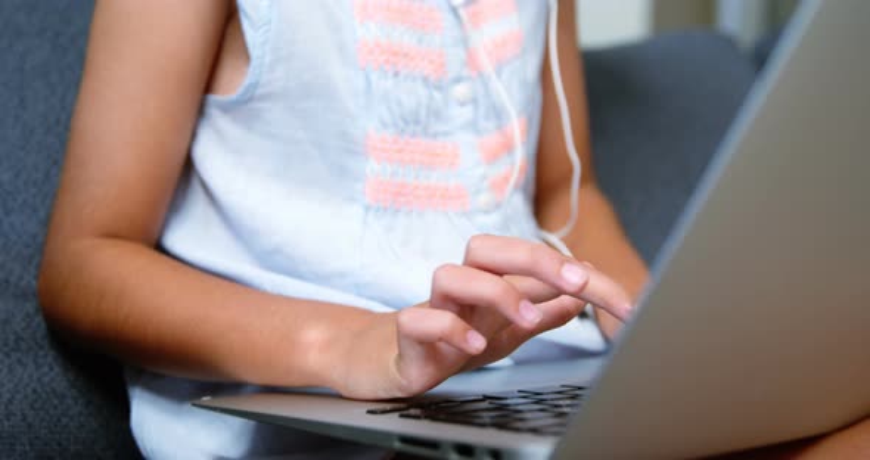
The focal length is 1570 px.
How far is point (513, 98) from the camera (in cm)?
102.6
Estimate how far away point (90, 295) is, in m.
0.892
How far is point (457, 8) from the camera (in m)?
0.991
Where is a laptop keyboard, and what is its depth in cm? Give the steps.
Position in the image: (500, 409)
Opposite edges: (366, 412), (580, 406)
Size in the image = √((580 − 366)² + (412 − 406)²) = 214 px
Physical size ≈ 9.8 cm
Depth = focal length × physical size ÷ size in the image = 1570 × 9.8 ÷ 214 = 71.9 cm
